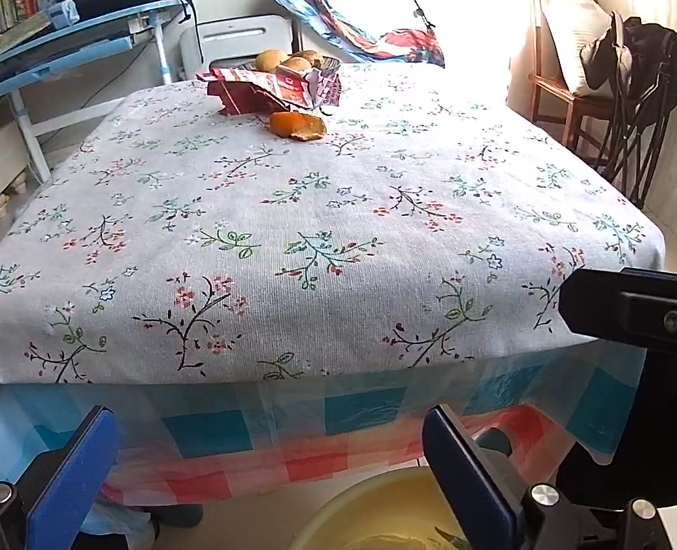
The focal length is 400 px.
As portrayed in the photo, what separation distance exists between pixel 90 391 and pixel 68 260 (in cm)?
8.3

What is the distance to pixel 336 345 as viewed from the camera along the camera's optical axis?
195 mm

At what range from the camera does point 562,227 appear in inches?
8.94

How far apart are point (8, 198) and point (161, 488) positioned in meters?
1.537

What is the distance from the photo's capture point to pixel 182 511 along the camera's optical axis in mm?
435

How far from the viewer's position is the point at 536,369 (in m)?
0.277

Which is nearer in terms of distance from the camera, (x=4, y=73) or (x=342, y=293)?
(x=342, y=293)

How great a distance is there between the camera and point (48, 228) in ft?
0.779

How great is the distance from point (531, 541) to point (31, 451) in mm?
304

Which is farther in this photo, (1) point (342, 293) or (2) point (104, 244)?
(2) point (104, 244)

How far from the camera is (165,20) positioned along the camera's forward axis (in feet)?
3.311

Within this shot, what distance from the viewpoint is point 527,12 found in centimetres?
116.8

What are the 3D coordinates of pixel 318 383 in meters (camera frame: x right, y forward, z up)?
(-0.011, 0.240, -0.066)

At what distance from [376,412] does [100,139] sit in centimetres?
39.3

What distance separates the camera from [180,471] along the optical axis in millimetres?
286

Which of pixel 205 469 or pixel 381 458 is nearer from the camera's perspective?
pixel 205 469

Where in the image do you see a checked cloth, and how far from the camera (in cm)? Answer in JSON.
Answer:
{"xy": [244, 437], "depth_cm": 26.8}

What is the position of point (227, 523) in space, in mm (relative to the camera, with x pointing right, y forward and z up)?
(-139, 457, -338)
